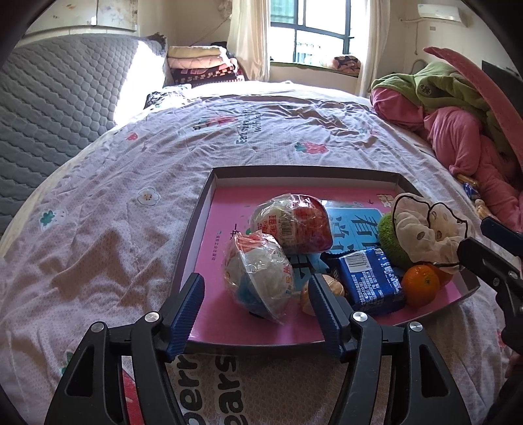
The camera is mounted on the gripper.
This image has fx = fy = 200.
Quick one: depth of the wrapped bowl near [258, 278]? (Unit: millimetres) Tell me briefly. The wrapped bowl near [258, 278] is at a depth of 123 millimetres.
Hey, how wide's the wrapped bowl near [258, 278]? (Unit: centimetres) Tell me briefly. To fit around the wrapped bowl near [258, 278], the fingers should spread 5 centimetres.
